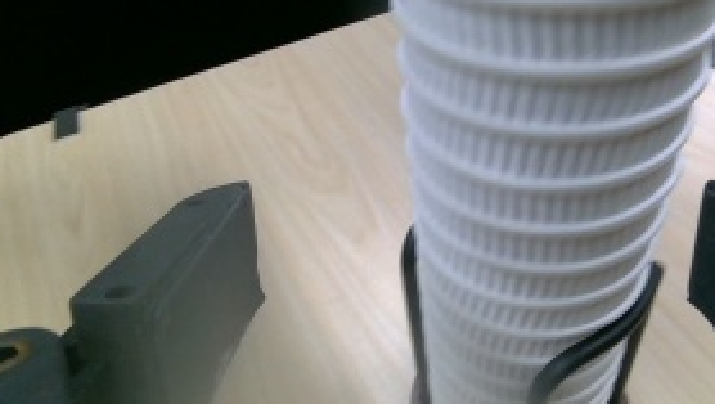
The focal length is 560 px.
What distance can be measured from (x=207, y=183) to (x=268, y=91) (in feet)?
0.412

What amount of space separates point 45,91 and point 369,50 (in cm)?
91.6

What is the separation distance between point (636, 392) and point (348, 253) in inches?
7.52

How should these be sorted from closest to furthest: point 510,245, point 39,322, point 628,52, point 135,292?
point 135,292 → point 628,52 → point 510,245 → point 39,322

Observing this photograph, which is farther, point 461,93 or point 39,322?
point 39,322

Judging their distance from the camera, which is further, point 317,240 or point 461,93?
point 317,240

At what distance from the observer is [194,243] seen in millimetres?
79

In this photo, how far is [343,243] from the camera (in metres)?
0.386

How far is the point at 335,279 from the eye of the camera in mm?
365

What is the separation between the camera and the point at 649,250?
0.514 ft

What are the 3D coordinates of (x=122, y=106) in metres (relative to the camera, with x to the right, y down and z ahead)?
(-0.219, -0.091, 0.551)

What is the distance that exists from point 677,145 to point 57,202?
0.457m

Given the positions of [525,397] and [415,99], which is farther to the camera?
[525,397]

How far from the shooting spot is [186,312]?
75mm

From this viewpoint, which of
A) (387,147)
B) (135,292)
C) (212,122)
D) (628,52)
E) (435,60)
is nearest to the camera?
(135,292)

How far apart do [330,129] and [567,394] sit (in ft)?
1.075

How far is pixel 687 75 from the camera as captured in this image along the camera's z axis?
113mm

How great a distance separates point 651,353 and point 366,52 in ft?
1.267

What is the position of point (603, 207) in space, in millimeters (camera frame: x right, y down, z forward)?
(60, 1, 131)

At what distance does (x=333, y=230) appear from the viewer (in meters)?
0.396

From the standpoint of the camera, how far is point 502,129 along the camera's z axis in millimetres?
122

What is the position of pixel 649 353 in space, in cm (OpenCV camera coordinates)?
(16.0, 8.3, 29.3)

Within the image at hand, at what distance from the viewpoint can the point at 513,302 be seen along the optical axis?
15.8cm
